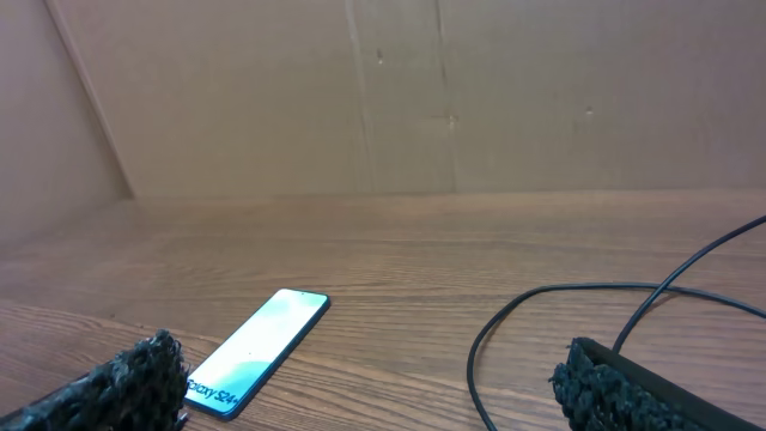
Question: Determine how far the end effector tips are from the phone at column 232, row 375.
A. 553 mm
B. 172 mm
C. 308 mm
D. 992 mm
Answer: C.

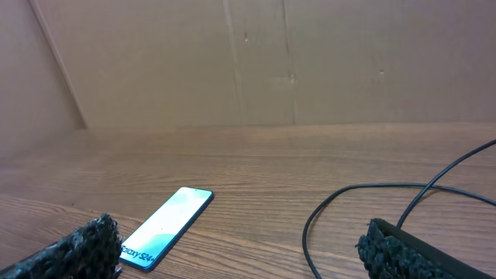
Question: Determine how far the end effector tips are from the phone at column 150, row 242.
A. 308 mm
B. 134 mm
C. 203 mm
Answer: A.

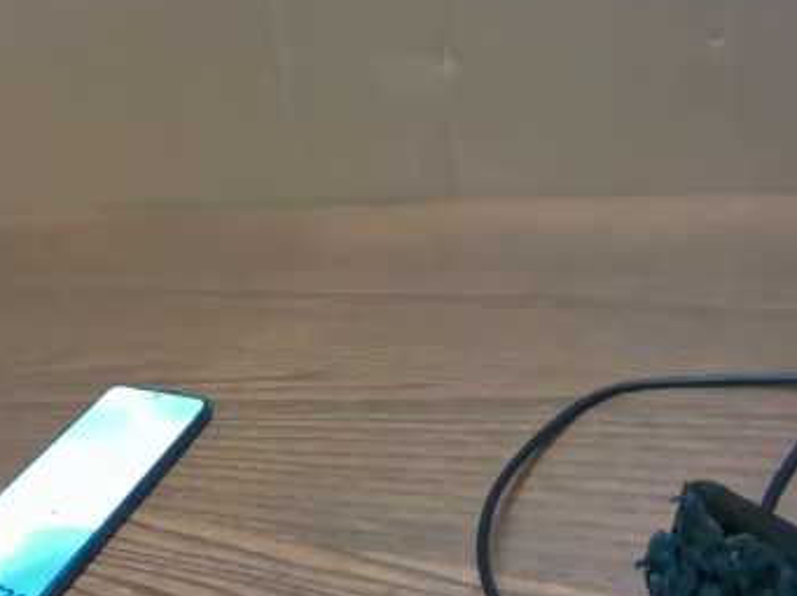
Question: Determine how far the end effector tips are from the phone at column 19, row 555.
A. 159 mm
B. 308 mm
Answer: B.

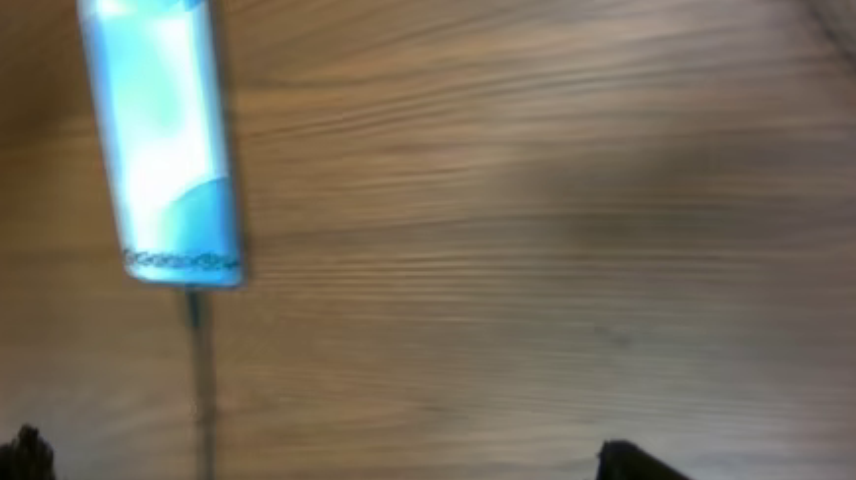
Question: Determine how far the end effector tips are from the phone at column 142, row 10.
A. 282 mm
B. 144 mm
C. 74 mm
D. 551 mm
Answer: A.

